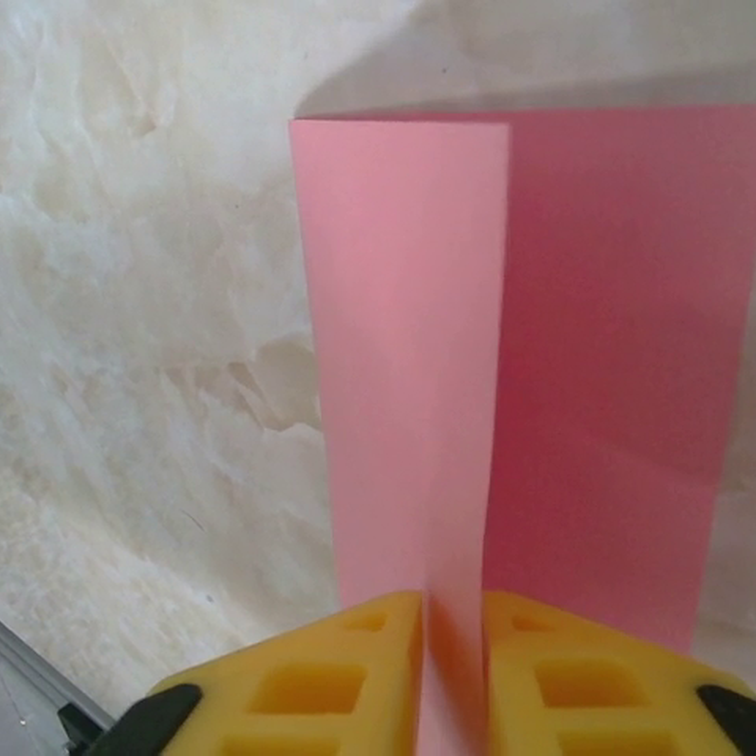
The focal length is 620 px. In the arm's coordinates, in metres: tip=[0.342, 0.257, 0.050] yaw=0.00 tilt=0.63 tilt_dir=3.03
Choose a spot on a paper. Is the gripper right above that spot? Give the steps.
Paper: at (553, 429)
Going straight down, the gripper lands at: (559, 510)
Gap right in the picture: about -0.003 m
Gap up in the picture: about 0.017 m
Picture right, in the arm's axes = (cos(yaw), sin(yaw)) = (cos(0.00), sin(0.00)) = (1.000, 0.000)
Picture up, in the arm's axes = (-sin(yaw), cos(yaw)) = (0.000, 1.000)
Move = gap right * picture right + gap up * picture up = -0.003 * (1.000, 0.000) + 0.017 * (0.000, 1.000) = (-0.003, 0.017) m
New position = tip + move = (0.342, 0.257) + (-0.003, 0.017) = (0.339, 0.274) m
Length of the move = sqrt((-0.003)^2 + 0.017^2) = 0.017 m
Lined up (within 0.02 m)? 0.017 < 0.02, so yes
